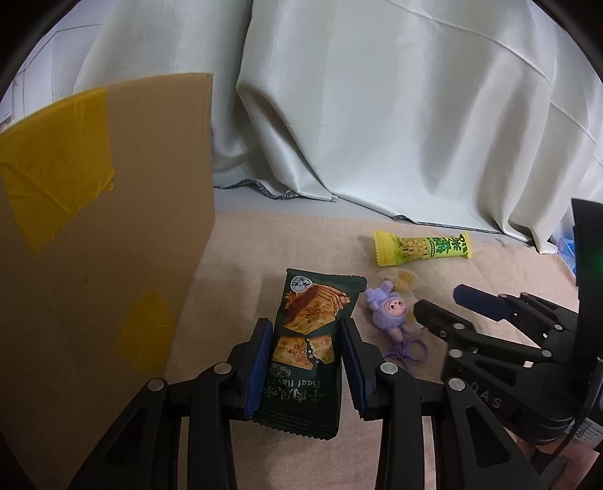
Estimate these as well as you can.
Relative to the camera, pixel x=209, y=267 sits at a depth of 19.8 centimetres.
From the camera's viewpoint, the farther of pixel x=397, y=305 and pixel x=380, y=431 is pixel x=397, y=305.
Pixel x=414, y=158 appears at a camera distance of 28.4 centimetres.
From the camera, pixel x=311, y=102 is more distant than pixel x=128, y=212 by 12.3 centimetres.
